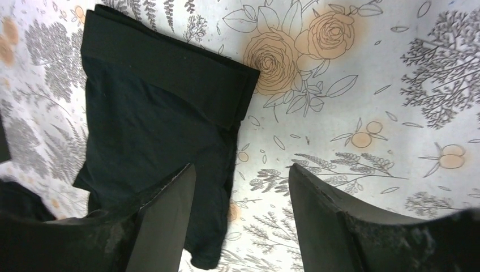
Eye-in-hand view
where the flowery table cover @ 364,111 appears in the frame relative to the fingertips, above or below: above
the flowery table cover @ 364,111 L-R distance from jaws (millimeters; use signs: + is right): 75
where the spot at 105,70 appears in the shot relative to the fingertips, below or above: above
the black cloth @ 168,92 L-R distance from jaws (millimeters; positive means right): -58
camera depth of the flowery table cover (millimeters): 149
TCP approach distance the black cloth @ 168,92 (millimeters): 73
